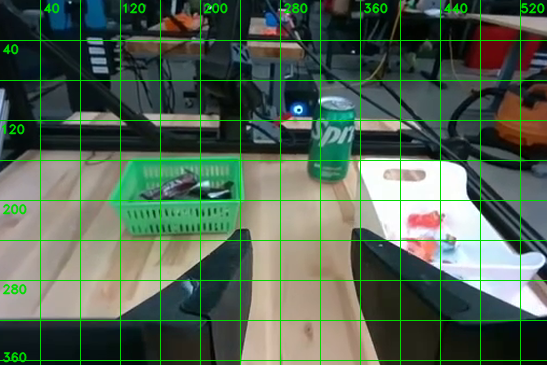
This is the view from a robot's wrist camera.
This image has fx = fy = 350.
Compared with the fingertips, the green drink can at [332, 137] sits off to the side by 69 mm to the right.
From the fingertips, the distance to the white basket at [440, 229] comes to 391 mm.
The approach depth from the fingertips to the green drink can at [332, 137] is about 402 mm.
